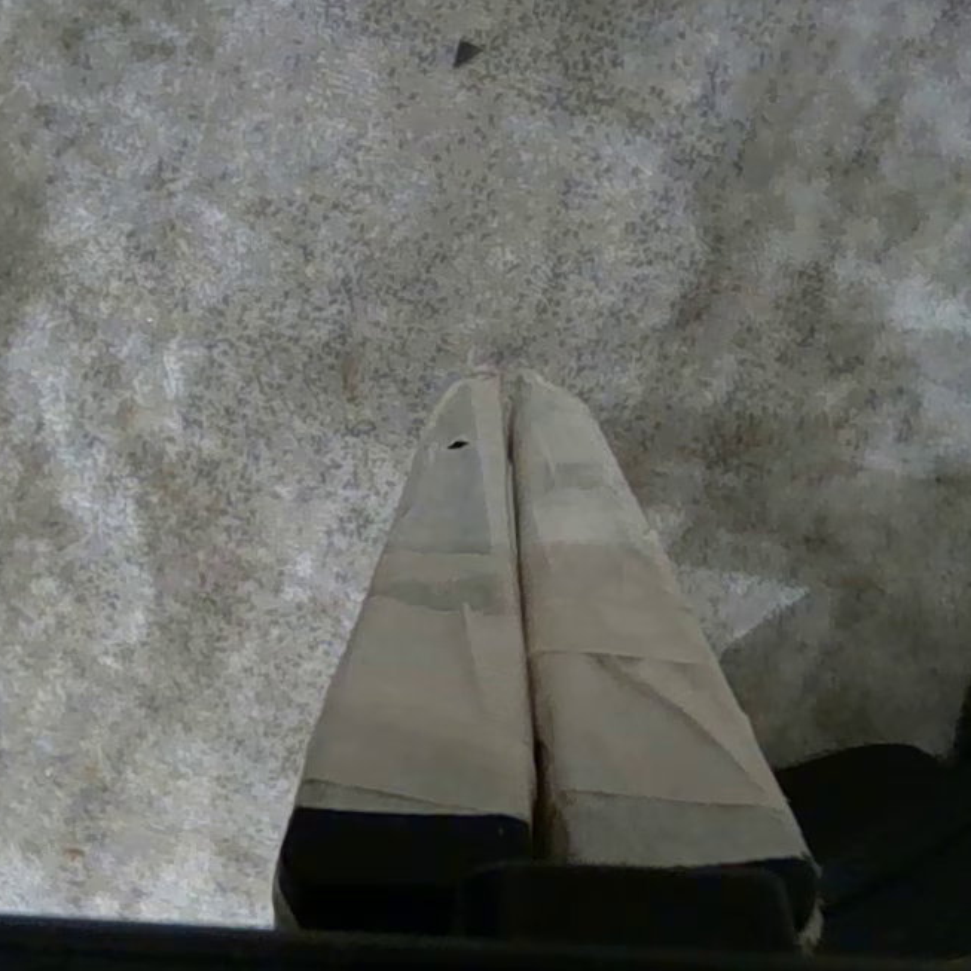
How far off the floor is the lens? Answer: 482 mm
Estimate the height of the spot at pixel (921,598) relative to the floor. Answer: 0 mm
